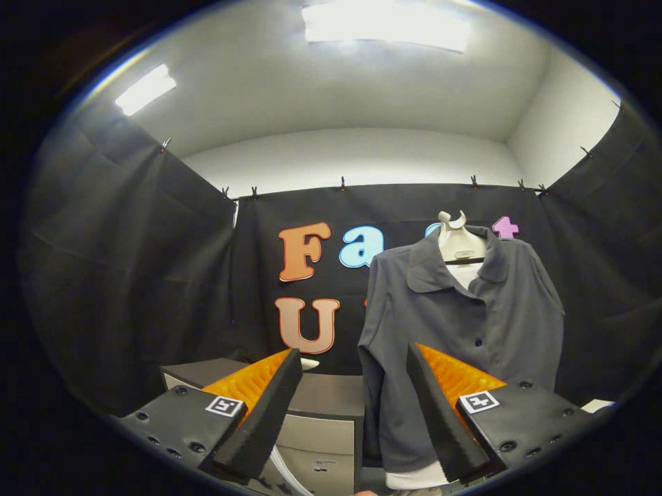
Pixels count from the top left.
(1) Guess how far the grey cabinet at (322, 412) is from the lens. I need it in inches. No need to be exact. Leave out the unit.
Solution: 13
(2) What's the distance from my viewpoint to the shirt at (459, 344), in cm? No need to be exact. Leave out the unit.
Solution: 34
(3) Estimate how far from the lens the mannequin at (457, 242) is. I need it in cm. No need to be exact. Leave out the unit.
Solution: 46
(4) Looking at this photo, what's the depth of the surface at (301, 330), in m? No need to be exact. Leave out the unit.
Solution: 1.03
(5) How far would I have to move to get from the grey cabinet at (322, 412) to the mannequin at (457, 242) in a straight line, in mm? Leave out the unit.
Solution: 524
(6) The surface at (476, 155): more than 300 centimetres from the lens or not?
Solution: no
